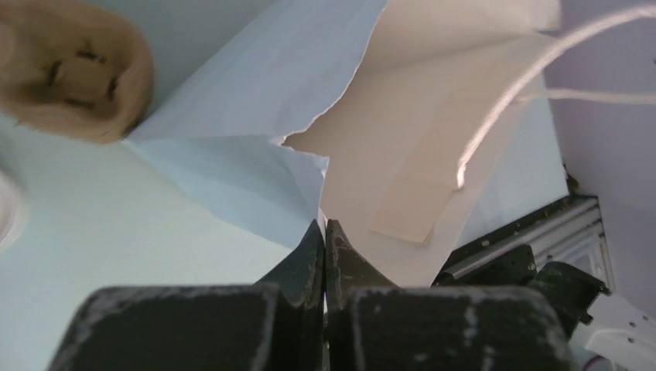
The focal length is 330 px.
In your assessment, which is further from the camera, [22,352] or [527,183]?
[527,183]

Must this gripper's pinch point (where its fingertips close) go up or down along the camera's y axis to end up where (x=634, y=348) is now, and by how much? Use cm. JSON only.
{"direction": "down", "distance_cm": 15.2}

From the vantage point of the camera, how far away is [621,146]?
581 mm

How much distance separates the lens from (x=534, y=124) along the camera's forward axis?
582 millimetres

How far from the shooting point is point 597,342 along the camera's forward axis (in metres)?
0.365

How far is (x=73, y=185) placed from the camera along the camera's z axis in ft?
1.059

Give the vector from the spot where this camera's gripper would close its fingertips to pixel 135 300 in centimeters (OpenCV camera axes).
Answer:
(-1.8, -0.6, -11.7)

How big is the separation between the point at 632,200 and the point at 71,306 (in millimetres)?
848

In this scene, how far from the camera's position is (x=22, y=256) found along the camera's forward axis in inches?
12.07

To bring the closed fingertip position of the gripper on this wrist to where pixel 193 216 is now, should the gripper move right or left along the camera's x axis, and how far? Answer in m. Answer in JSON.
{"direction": "left", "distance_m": 0.149}

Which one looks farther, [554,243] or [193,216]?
[554,243]

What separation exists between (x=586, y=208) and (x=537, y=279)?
12.39 inches

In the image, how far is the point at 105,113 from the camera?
29.7cm

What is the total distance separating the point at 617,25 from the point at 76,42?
0.747m

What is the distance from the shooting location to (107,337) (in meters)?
0.030

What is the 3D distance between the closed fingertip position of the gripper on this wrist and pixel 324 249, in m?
0.039

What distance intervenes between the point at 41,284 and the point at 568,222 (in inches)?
30.54

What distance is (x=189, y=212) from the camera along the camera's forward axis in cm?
36.4

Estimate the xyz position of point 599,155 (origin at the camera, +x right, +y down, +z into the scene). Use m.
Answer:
(0.504, -0.058, 0.615)

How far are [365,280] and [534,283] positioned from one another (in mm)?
438

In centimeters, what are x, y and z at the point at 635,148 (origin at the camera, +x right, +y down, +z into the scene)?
(52.4, -6.6, 56.5)

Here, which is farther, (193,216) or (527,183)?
(527,183)

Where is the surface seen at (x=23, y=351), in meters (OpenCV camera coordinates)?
(-0.284, 0.153, 0.307)

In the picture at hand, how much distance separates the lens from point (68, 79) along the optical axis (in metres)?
0.291

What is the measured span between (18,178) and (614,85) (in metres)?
0.836
